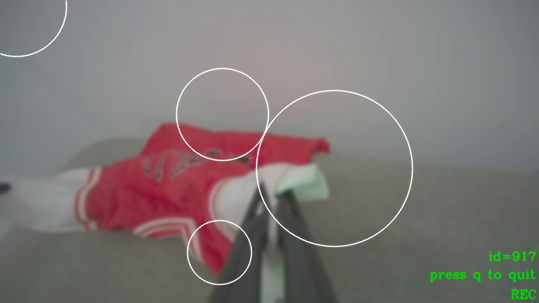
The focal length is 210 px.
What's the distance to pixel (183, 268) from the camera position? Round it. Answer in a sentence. The distance between the camera and pixel (183, 268) comes out to 10 inches.
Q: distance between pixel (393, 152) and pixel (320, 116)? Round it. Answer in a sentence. The direct distance between pixel (393, 152) and pixel (320, 116) works out to 7 inches.
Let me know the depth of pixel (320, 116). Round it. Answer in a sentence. Relative to the camera, pixel (320, 116) sits at a depth of 16 inches.
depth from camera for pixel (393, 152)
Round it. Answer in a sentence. Pixel (393, 152) sits 17 inches from the camera.
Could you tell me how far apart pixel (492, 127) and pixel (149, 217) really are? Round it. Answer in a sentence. A straight line from pixel (492, 127) to pixel (149, 217) would be 22 inches long.
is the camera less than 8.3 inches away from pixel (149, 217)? No
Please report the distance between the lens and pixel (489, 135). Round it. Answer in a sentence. The distance between the camera and pixel (489, 135) comes out to 13 inches.
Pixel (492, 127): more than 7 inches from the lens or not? Yes
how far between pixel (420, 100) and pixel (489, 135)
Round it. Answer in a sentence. The distance separating pixel (420, 100) and pixel (489, 135) is roughly 6 inches.
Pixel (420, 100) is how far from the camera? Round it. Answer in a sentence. The picture puts pixel (420, 100) at a depth of 13 inches.
